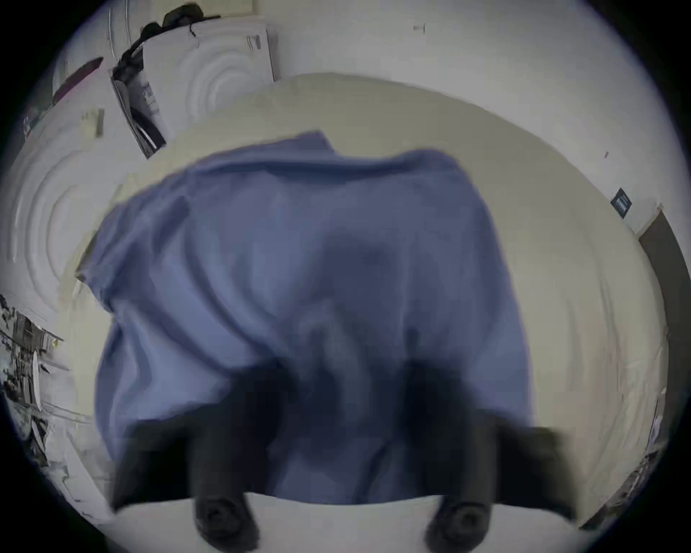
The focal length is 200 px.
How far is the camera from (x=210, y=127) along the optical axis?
279mm

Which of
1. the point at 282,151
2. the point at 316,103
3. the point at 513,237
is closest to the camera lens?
the point at 513,237

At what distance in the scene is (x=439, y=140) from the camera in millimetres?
224

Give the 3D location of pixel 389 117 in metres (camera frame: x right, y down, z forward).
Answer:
(0.070, -0.253, 0.255)

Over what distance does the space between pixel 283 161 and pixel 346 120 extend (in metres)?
0.137

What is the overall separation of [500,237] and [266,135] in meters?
0.303

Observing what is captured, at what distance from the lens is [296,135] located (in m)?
0.217

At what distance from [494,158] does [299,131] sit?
285 millimetres

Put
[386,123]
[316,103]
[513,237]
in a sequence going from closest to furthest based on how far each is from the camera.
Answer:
[513,237] < [386,123] < [316,103]

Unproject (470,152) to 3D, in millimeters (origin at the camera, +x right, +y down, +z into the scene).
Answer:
(173, -174, 215)

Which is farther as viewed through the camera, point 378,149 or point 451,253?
point 378,149

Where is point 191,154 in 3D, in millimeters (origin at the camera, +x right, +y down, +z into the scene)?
(-243, -192, 221)

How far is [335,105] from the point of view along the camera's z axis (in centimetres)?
28.4

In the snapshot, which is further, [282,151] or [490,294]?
[282,151]

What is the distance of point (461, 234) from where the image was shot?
17.6cm

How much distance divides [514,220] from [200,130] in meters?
0.551

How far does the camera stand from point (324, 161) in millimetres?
184

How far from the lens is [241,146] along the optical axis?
0.688 ft

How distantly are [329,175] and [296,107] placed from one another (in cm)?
24.5

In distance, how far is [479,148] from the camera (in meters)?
0.228

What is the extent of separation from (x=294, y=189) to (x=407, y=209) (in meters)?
0.117

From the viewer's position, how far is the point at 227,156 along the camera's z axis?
197mm

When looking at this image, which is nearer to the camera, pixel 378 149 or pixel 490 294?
pixel 490 294
